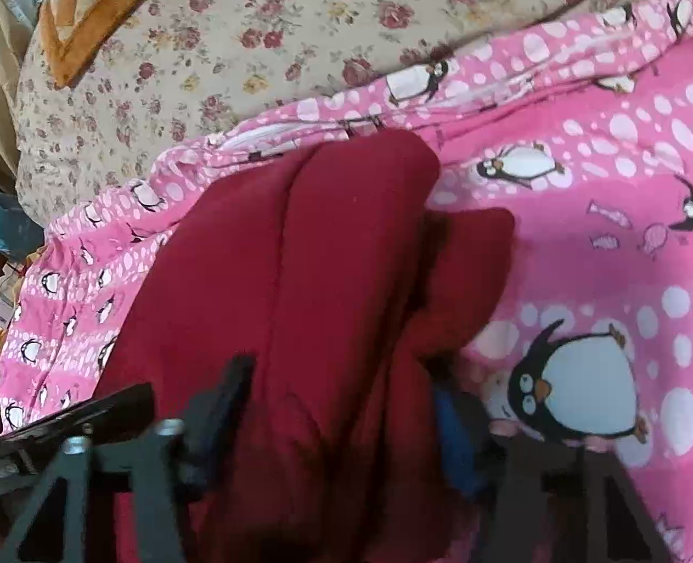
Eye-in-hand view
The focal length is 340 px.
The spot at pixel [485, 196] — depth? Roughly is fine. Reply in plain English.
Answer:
The spot at pixel [485, 196] appears at a camera distance of 172 millimeters.
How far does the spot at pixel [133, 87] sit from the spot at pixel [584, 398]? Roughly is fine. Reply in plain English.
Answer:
A straight line from the spot at pixel [584, 398] to the spot at pixel [133, 87] would be 509 millimeters long.
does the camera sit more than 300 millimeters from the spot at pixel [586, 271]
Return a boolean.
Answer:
false
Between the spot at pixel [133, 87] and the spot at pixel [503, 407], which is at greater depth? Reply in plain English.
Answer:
As for the spot at pixel [133, 87] and the spot at pixel [503, 407], the farther away is the spot at pixel [133, 87].
